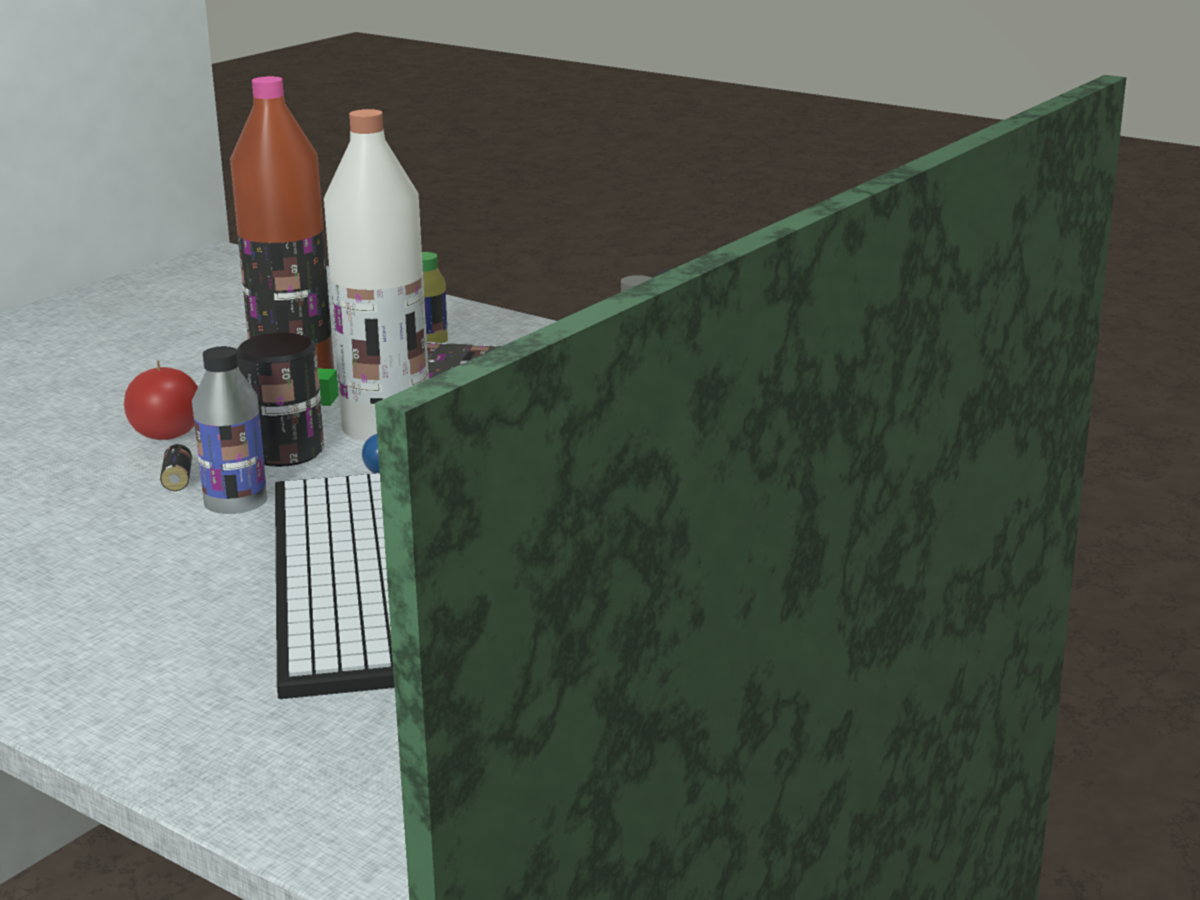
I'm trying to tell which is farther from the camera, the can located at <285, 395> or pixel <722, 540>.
The can located at <285, 395>.

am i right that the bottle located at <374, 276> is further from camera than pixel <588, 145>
No.

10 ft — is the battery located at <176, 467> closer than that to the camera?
Yes.

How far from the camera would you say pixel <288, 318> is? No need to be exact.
6 ft.

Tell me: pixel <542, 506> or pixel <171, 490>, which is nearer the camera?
Pixel <542, 506>.

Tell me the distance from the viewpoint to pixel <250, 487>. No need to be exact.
5 ft.

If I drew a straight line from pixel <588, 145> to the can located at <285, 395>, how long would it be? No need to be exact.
14 ft.

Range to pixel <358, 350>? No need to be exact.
5 ft.

